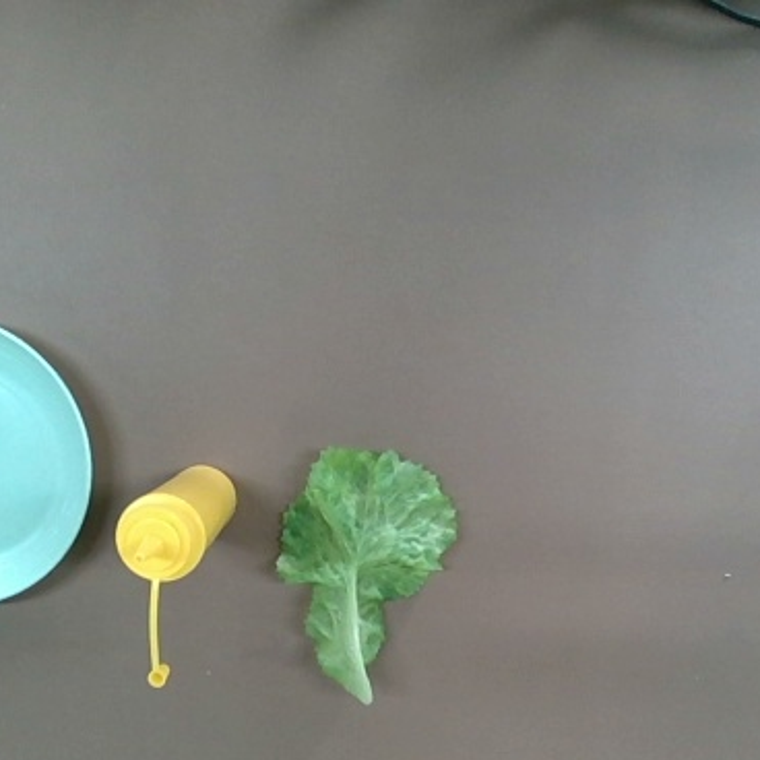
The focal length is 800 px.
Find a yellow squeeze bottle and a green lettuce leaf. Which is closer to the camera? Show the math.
Yellow squeeze bottle: pixel (168, 527), depth: about 41.3 cm
Green lettuce leaf: pixel (370, 527), depth: about 54.5 cm
Depths: 41.3 < 54.5
Answer: yellow squeeze bottle
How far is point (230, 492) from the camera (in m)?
0.54
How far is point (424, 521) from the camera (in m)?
0.55
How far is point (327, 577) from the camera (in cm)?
54.7
